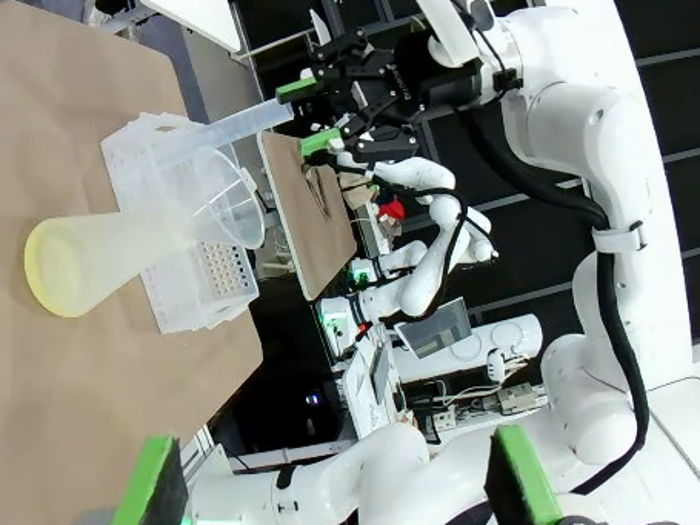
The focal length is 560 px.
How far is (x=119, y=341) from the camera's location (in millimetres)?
603

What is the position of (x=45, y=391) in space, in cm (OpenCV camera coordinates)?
(-28.6, 11.9, 46.0)

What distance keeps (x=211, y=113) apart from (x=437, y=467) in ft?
10.337

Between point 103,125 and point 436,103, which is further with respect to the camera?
point 103,125

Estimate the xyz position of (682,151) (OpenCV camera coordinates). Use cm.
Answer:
(273.1, -93.9, 397.3)

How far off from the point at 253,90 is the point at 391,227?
165.8cm

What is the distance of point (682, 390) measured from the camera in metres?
3.820

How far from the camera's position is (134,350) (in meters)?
0.626

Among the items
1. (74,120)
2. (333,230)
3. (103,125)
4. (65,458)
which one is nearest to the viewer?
(65,458)

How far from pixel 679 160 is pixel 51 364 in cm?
472.1

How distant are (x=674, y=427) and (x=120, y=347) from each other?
3942mm

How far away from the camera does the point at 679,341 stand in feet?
13.426

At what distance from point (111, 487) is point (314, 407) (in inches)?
88.11

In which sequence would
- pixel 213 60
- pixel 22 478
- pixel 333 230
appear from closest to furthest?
pixel 22 478
pixel 333 230
pixel 213 60

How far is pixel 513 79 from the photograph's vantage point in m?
0.502

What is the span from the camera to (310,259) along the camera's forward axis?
2.015 meters

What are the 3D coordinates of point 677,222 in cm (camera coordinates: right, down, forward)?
(272.2, -36.0, 408.3)

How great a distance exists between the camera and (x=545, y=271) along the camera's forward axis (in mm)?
4515

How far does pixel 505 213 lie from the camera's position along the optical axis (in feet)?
14.791

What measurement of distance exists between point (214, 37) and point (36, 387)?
1045 mm

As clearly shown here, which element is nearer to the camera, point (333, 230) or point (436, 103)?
point (436, 103)

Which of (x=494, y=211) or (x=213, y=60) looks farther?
(x=494, y=211)

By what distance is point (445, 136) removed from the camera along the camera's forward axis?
456.6cm
